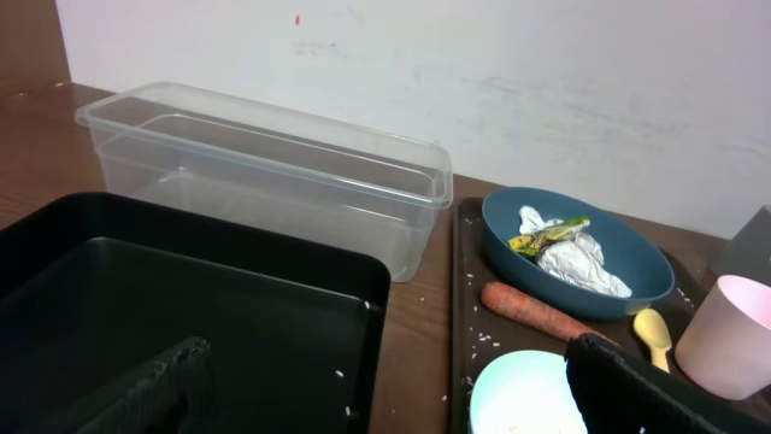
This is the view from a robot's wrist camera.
Operator: Which side of the carrot, right or left from the camera's view, is farther from the cup for a hand to reach in?
Robot: left
Operator: A stop to keep the carrot from being dragged toward the gripper should go on which side of the carrot, right or left, in the camera's view?
Robot: left
Operator: Between the cup and the image centre, which has the larger pixel x-coordinate, the object or the centre?
Robot: the object
Operator: Would the centre of the photo get closer to the bowl at 635,261 if the bowl at 635,261 were nudged slightly rightward?
Robot: no
Operator: Turning the image 90 degrees clockwise, in which half would the bowl at 635,261 land, top or bottom?
Robot: bottom
